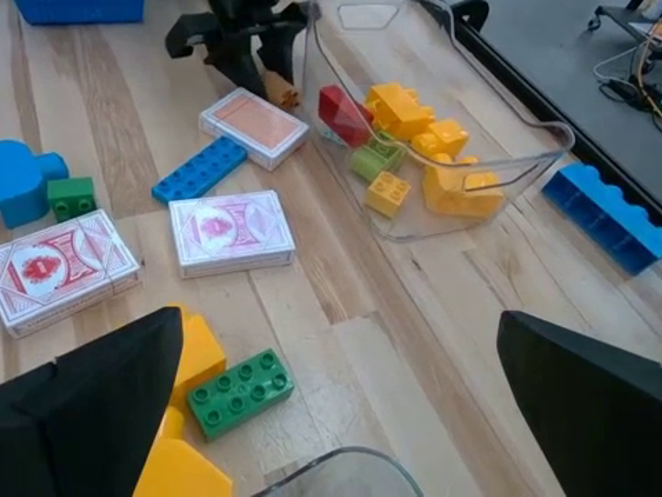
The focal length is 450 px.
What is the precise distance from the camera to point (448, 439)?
1.052 feet

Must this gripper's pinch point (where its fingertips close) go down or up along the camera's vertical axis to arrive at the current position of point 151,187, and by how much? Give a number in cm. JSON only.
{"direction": "up", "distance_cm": 7.3}

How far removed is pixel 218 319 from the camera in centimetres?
33.1

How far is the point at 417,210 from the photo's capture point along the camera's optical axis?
0.433 meters

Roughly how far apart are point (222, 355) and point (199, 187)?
169 millimetres

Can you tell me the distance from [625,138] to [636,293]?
2421 millimetres

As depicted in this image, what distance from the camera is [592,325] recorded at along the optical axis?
41.7 cm

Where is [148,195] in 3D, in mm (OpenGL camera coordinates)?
(-161, 47, -384)

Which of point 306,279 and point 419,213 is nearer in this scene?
point 306,279

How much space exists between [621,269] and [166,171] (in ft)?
1.503

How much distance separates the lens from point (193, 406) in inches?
10.69

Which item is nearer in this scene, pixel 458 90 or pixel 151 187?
pixel 151 187

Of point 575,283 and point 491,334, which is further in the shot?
point 575,283

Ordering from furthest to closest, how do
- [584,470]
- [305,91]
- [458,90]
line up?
[458,90] > [305,91] > [584,470]

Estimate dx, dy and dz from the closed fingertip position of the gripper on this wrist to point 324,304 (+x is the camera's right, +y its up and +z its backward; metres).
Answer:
(-0.009, -0.026, -0.252)

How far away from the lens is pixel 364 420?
12.37 inches

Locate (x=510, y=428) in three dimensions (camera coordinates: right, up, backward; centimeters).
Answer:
(13.1, -13.2, -33.7)

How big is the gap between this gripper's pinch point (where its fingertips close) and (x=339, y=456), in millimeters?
220

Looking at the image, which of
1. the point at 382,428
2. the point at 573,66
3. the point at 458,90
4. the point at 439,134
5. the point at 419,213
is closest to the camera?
the point at 382,428

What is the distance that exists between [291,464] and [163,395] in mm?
219

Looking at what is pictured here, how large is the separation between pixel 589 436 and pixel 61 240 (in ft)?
1.115

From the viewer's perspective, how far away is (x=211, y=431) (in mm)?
268

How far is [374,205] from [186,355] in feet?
0.752

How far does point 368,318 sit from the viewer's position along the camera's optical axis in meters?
0.365

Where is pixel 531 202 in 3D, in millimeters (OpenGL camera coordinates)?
(216, 50, -502)

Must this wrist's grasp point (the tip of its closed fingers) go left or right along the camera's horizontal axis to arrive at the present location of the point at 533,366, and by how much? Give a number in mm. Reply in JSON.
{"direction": "right", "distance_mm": 39}

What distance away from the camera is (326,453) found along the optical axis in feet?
0.967
